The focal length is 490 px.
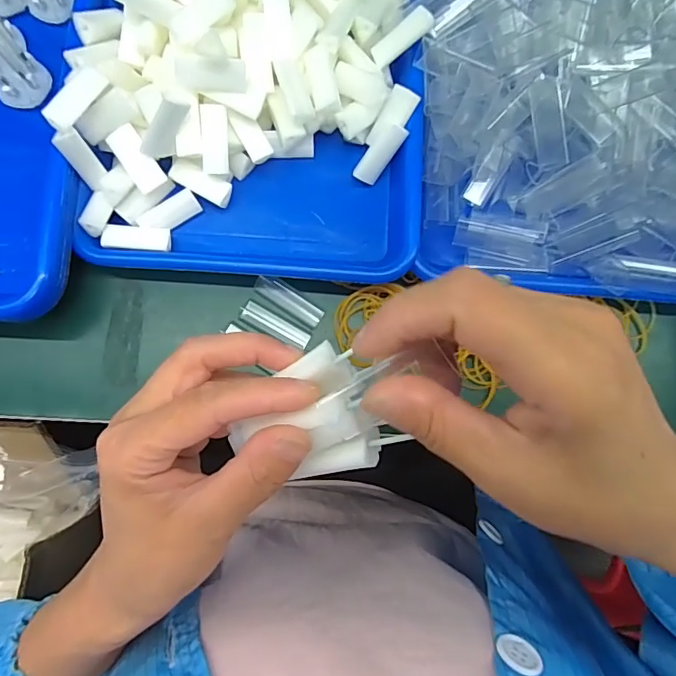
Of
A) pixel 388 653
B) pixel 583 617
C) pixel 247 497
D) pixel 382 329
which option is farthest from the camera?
pixel 583 617

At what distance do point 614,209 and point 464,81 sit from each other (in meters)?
0.136

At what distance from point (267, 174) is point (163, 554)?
0.272 metres

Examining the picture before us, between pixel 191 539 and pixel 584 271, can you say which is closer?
pixel 191 539

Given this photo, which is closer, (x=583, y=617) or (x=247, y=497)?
(x=247, y=497)

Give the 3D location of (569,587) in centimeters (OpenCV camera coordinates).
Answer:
(16.3, 17.6, 37.3)

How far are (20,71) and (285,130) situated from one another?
7.77 inches

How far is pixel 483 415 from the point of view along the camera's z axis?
0.564ft

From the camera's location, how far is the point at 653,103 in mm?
306

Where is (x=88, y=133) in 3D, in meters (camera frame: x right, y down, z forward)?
(-0.174, -0.143, 0.320)

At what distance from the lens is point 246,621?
0.254m

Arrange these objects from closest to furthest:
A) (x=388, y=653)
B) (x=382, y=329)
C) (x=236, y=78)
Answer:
(x=382, y=329)
(x=388, y=653)
(x=236, y=78)

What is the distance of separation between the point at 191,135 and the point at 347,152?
0.117 m

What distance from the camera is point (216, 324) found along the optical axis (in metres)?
0.354

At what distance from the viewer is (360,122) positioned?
345mm

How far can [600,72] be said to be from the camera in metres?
0.318

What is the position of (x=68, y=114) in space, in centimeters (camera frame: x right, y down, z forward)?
(-17.3, -14.3, 29.3)

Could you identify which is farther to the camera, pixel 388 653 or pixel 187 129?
pixel 187 129

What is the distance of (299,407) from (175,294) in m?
0.203

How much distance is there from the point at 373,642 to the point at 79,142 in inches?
13.27

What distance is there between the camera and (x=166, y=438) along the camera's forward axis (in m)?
0.185

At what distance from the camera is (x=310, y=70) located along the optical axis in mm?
336

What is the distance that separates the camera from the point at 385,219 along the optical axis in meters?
0.366
